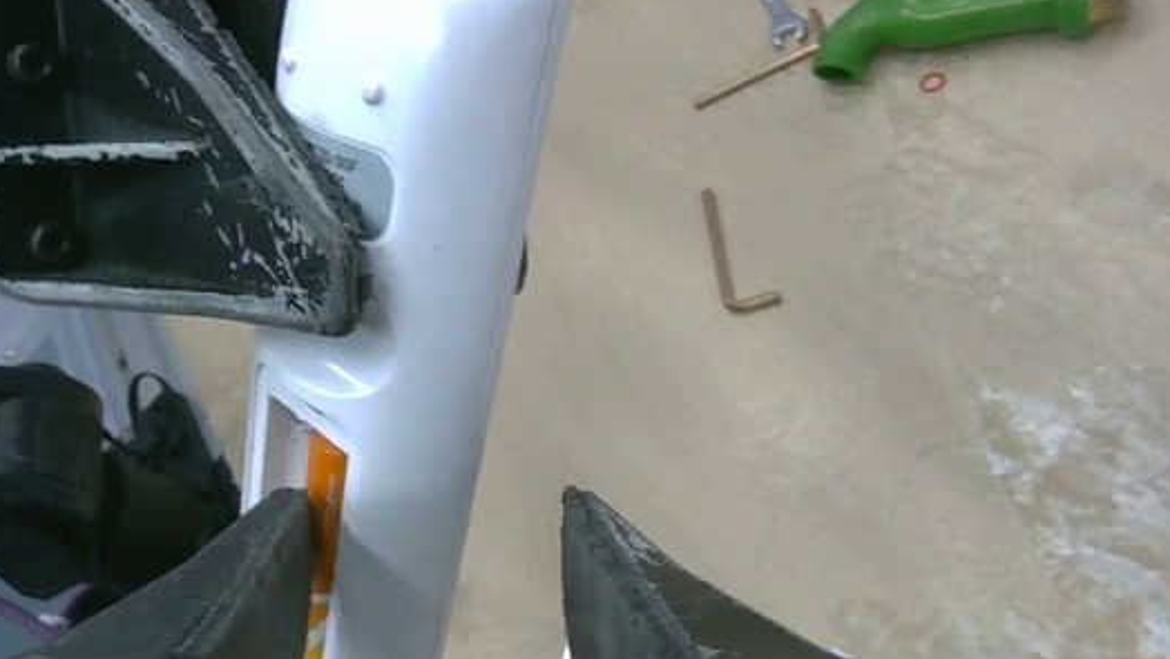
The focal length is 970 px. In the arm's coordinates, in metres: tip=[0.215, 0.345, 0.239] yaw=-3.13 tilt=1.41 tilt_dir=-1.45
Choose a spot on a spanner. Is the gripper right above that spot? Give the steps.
Spanner: at (784, 23)
Where the gripper would land: (438, 515)
Error right in the picture ≈ 0.041 m
Error up in the picture ≈ 0.286 m
Picture right, in the arm's axes = (cos(yaw), sin(yaw)) = (cos(-3.13), sin(-3.13)) = (-1.000, -0.012)
Picture up, in the arm's axes = (-sin(yaw), cos(yaw)) = (0.012, -1.000)
Move = error right × picture right + error up × picture up = 0.041 × (-1.000, -0.012) + 0.286 × (0.012, -1.000) = (-0.038, -0.286) m
New position = tip + move = (0.215, 0.345) + (-0.038, -0.286) = (0.177, 0.059) m
Distance to move = √((-0.038)² + (-0.286)²) = 0.289 m
Lined up (within 0.02 m)? 0.289 ≥ 0.02, so no
